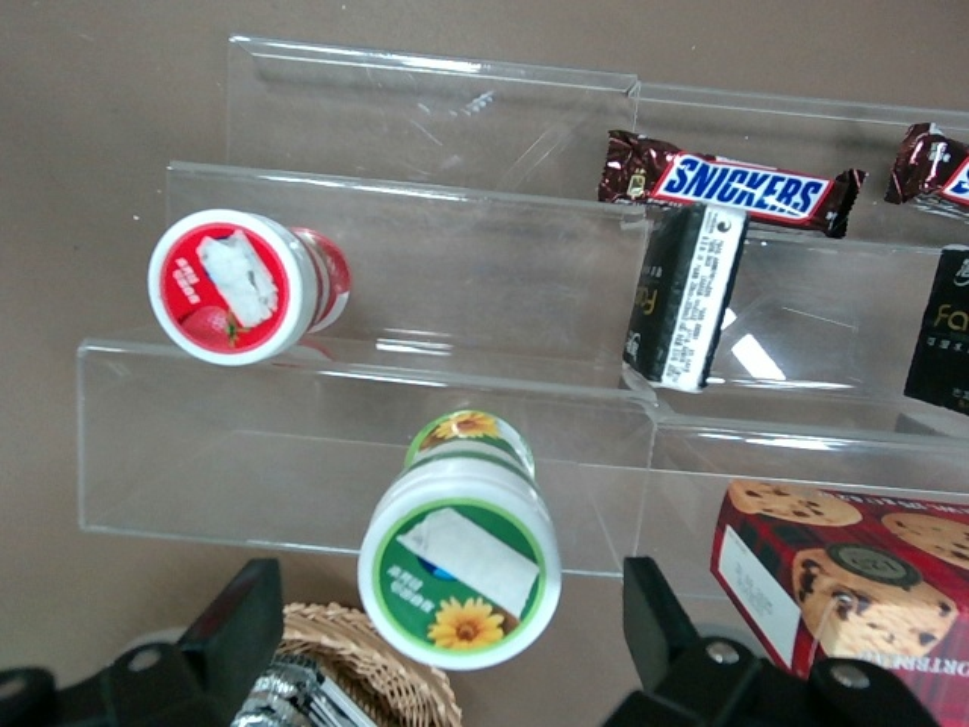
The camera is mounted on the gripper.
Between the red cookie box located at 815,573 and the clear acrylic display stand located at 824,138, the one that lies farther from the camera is the clear acrylic display stand.
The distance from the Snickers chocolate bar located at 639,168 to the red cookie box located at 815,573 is 9.0 inches.
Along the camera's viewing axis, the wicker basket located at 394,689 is 15.8 inches out.
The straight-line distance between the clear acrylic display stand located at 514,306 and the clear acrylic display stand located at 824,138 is 8.6 inches.
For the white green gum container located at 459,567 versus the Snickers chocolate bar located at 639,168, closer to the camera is the white green gum container.
